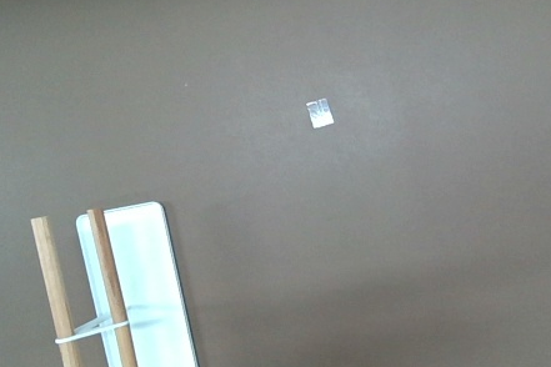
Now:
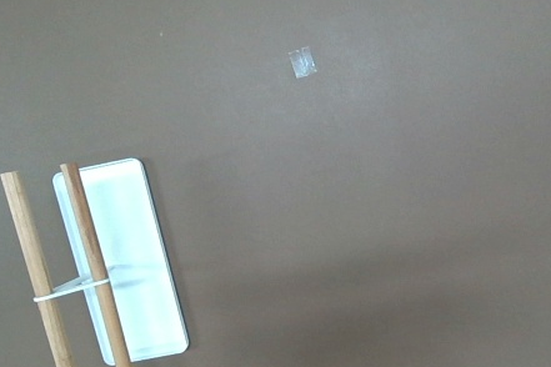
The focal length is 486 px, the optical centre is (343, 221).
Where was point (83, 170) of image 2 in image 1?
[107, 213]
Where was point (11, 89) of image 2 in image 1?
[42, 135]
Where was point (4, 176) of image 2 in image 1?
[34, 221]
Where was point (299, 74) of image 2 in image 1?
[316, 124]
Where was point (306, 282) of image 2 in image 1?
[320, 326]
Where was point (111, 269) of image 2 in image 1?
[129, 309]
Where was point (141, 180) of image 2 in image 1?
[162, 223]
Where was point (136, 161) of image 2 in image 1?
[158, 205]
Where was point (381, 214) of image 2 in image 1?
[394, 259]
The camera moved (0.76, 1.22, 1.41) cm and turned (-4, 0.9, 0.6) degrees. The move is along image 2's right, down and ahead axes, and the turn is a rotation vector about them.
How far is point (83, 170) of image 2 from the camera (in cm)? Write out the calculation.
Same point in image 1: (107, 213)
Lens distortion: small
Without the rotation = (107, 213) rotated by (4, -0.9, -0.6) degrees = (96, 181)
Parallax in x = 96 − 83 = 13 px
Pixels from centre = 96 − 343 = -247 px
Depth = (focal length × move right − pixels from centre × move ahead) ÷ parallax = (486 × 0.76 − (-247) × 1.41) ÷ 13 = (369.36 − (-348.27)) ÷ 13 = 717.63 ÷ 13 = 55.2 cm
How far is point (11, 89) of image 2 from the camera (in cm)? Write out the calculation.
Same point in image 1: (42, 135)
Lens distortion: small
Without the rotation = (42, 135) rotated by (4, -0.9, -0.6) degrees = (26, 102)
Parallax in x = 26 − 11 = 15 px
Pixels from centre = 26 − 343 = -317 px
Depth = (focal length × move right − pixels from centre × move ahead) ÷ parallax = (486 × 0.76 − (-317) × 1.41) ÷ 15 = (369.36 − (-446.97)) ÷ 15 = 816.33 ÷ 15 = 54.4 cm
